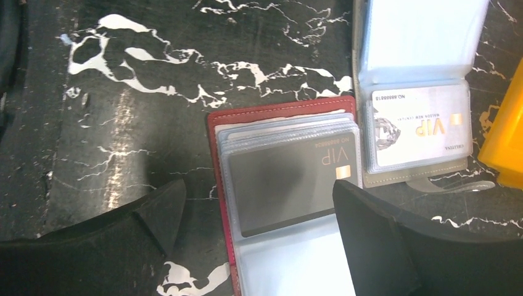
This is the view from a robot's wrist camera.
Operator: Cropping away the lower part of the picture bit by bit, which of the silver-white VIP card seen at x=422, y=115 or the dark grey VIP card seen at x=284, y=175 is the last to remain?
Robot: the silver-white VIP card
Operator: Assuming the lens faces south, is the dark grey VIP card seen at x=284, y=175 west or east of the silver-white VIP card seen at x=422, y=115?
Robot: east
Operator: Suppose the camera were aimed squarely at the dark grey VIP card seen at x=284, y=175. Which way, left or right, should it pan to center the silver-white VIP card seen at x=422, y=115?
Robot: right
